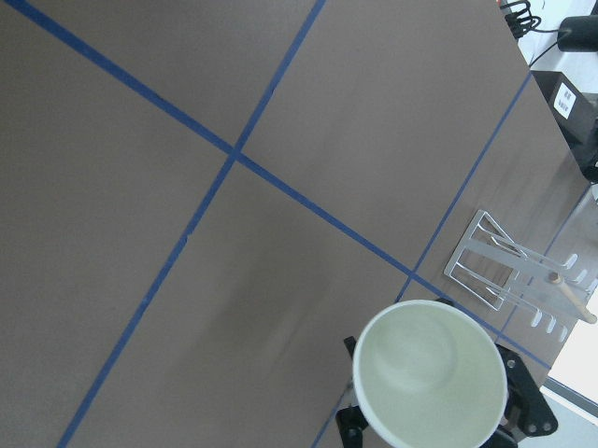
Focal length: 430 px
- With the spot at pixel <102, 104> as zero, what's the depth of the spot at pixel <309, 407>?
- about 29.1 centimetres
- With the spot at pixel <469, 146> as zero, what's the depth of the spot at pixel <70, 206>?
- about -30.5 centimetres
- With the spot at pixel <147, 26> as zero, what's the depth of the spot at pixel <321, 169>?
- about 16.0 centimetres
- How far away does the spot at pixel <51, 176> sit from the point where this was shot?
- about 38.0 centimetres
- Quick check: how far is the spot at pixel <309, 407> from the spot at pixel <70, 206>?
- about 46.8 centimetres
